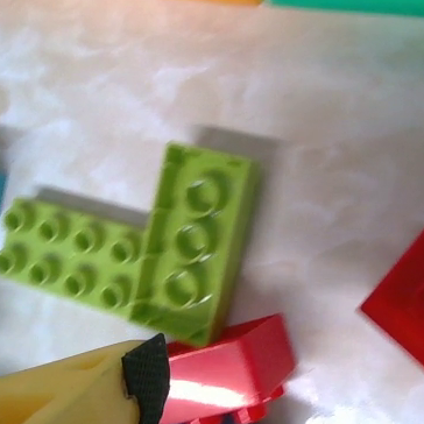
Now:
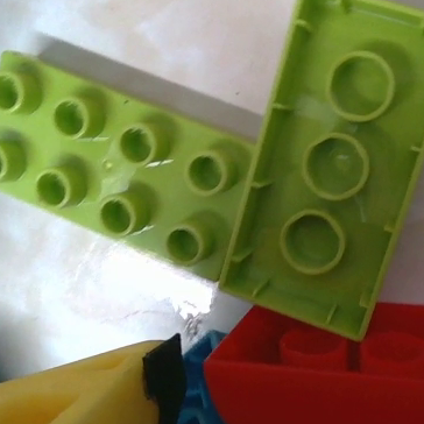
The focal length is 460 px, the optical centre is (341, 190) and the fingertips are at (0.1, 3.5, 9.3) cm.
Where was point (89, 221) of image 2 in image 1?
[57, 291]
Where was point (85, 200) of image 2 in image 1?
[56, 279]
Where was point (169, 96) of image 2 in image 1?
[108, 210]
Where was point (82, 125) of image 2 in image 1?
[54, 234]
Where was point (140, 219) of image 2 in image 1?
[86, 286]
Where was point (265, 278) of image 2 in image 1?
[157, 314]
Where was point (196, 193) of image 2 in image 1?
[115, 265]
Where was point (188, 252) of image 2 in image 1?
[111, 302]
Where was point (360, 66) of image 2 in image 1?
[201, 185]
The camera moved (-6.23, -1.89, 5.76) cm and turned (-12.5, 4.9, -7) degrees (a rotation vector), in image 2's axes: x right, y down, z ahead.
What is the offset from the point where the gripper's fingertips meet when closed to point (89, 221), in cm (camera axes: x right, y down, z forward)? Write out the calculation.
Match in image 1: (57, 291)
Lens distortion: small
Without the rotation = (57, 291) rotated by (12.5, -4.9, 7) degrees = (0, 153)
Disparity in x = 0 - 89 = -89 px
Pixels from centre = 0 - 341 = -341 px
Depth = (focal length * move right - pixels from centre * move ahead) / disparity = (460 * (-6.23) - (-341) * 5.76) / (-89) = (-2865.8 - (-1964.16)) / (-89) = -901.64 / (-89) = 10.1 cm
Right of the camera = (x - centre x) * depth / focal length = (89 - 341) * 10.1 / 460 = -5.5 cm
Down from the camera = (y - centre y) * depth / focal length = (221 - 190) * 10.1 / 460 = 0.7 cm
Offset = (right, down, depth) - fingertips = (-5.5, 0.7, 10.1) - (0.1, 3.5, 9.3) = (-5.6, -2.8, 0.8) cm
Between the fingers? no
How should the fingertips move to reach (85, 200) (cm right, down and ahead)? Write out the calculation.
Match in image 1: (56, 279)
Lens distortion: small
Without the rotation = (56, 279) rotated by (12.5, -4.9, 7) degrees = (-1, 141)
Disparity in x = -1 - 85 = -86 px
Pixels from centre = -1 - 341 = -342 px
Depth = (focal length * move right - pixels from centre * move ahead) / disparity = (460 * (-6.23) - (-342) * 5.76) / (-86) = (-2865.8 - (-1969.92)) / (-86) = -895.88 / (-86) = 10.4 cm
Right of the camera = (x - centre x) * depth / focal length = (85 - 341) * 10.4 / 460 = -5.8 cm
Down from the camera = (y - centre y) * depth / focal length = (200 - 190) * 10.4 / 460 = 0.2 cm
Offset = (right, down, depth) - fingertips = (-5.8, 0.2, 10.4) - (0.1, 3.5, 9.3) = (-5.9, -3.3, 1.1) cm
Between the fingers? no
